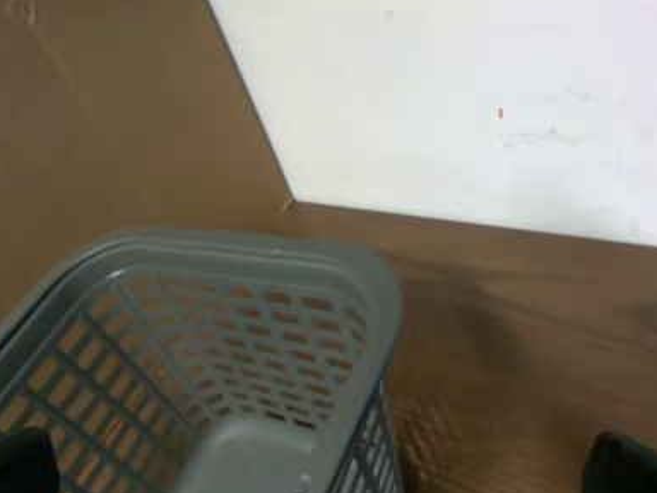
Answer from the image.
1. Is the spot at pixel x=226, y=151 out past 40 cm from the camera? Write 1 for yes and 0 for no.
1
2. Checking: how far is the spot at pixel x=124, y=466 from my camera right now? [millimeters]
~500 mm
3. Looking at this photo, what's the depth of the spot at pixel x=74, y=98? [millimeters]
~572 mm
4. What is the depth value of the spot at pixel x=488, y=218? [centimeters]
~73.8 cm
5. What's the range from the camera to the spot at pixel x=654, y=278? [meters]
~0.610 m
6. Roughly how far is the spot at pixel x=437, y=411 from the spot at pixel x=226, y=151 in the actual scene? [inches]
~17.5 in
